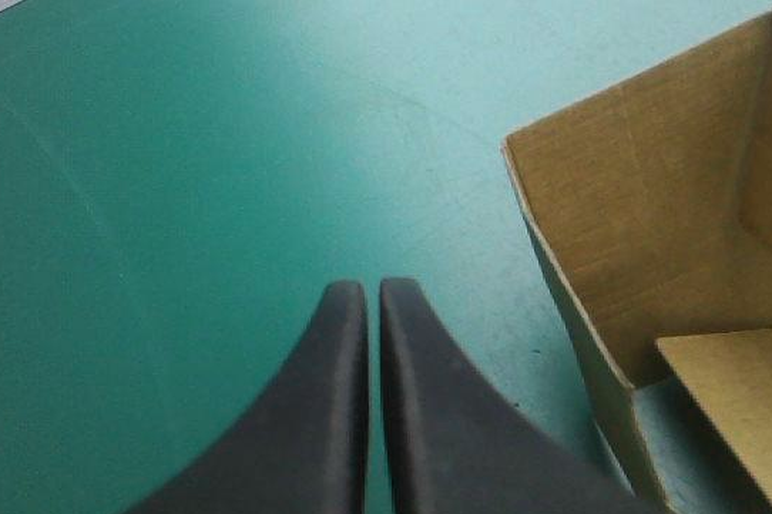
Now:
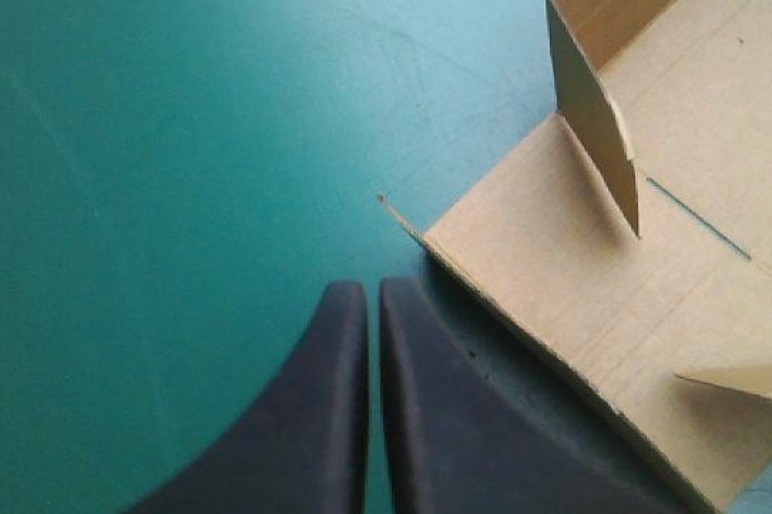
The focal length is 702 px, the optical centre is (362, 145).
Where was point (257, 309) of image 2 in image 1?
[273, 370]
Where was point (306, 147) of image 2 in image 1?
[322, 210]
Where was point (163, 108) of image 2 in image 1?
[185, 172]
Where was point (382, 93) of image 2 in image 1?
[395, 158]
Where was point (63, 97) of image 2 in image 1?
[91, 161]
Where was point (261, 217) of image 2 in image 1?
[278, 278]
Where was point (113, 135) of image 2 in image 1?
[138, 198]
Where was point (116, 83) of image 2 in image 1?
[141, 147]
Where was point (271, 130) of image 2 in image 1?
[288, 193]
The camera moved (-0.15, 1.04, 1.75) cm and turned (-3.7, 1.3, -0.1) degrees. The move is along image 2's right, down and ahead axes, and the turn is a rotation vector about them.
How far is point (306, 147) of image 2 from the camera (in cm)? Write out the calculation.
Same point in image 1: (322, 210)
Lens distortion: small
With the camera's turn undone = (322, 210) rotated by (3.7, -1.3, 0.1) degrees = (306, 164)
Disparity in y = 164 - 147 = 17 px
Pixels from centre = 164 - 145 = 19 px
Depth = (focal length * move down - pixels from centre * move ahead) / disparity = (702 * 1.04 - 19 * 1.75) / 17 = (730.08 - 33.25) / 17 = 696.83 / 17 = 41.0 cm
